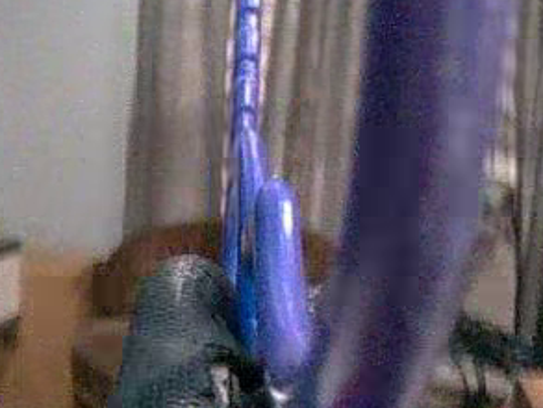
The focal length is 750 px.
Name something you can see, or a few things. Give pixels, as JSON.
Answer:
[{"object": "purple hanger", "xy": [404, 171]}]

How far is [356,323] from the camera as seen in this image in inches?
2.77

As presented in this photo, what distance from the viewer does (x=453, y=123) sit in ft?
0.235

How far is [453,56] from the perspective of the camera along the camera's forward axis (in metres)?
0.072

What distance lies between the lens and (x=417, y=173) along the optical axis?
0.234ft

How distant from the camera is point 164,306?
3.31 inches

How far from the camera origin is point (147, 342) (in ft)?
0.251

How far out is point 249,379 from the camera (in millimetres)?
74
